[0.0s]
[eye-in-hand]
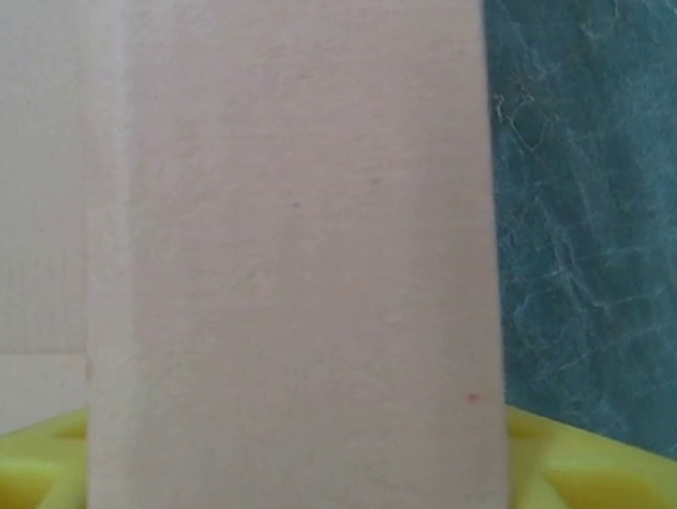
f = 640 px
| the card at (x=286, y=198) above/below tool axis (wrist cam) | 0.045m up |
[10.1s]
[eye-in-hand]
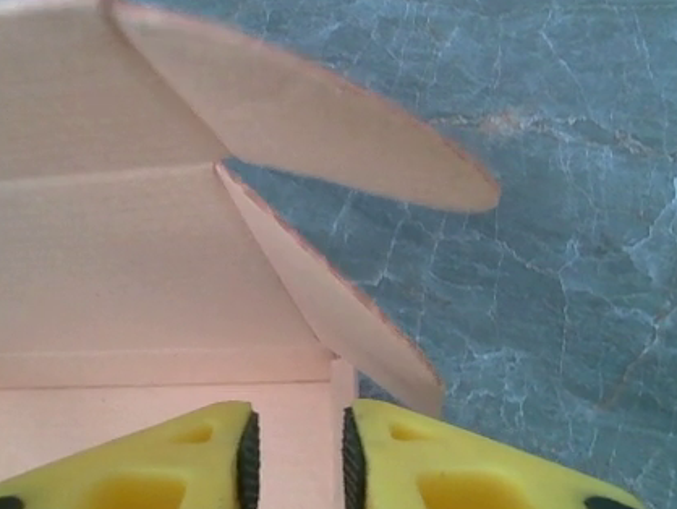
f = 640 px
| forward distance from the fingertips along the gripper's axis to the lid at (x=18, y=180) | 0.015m |
